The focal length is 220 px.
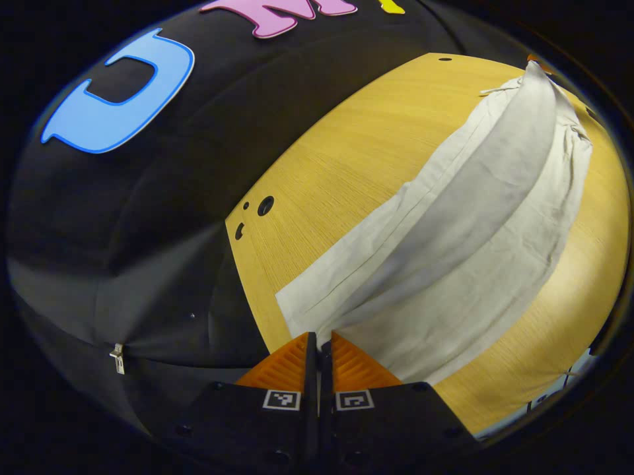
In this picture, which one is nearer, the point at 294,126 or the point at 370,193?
the point at 370,193

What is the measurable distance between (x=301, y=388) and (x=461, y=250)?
0.591 ft

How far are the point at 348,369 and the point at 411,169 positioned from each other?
0.270 metres

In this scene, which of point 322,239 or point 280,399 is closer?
point 280,399

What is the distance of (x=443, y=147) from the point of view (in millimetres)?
217

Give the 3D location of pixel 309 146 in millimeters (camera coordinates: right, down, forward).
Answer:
(-18, -233, 437)

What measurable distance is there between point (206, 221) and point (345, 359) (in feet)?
1.692

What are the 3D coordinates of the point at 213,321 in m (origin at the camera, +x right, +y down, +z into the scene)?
(-0.274, 0.251, 0.470)

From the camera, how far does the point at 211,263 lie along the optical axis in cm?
50.6

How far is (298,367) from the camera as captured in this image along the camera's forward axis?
0.287 feet

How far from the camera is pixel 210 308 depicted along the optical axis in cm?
47.8

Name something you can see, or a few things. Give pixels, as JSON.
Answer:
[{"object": "wooden table", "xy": [353, 152]}, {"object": "metal clip", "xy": [117, 358]}]

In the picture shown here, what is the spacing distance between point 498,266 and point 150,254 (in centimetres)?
62.7

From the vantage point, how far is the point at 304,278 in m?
0.282

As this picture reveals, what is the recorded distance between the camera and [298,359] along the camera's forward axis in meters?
0.097

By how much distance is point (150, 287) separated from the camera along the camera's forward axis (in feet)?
1.257

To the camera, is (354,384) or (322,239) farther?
(322,239)

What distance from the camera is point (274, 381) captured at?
7.3cm
